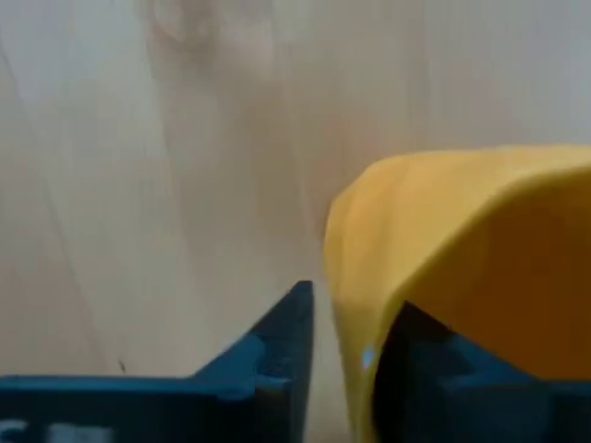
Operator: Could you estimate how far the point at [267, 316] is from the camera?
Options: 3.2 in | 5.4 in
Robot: 3.2 in
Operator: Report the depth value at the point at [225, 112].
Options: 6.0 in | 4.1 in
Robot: 6.0 in
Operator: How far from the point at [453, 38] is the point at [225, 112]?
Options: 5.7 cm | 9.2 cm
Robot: 9.2 cm
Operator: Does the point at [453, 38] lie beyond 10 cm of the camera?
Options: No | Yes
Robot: Yes
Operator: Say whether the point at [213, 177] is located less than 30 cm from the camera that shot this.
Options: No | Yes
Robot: Yes
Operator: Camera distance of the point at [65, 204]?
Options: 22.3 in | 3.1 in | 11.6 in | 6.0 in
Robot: 6.0 in
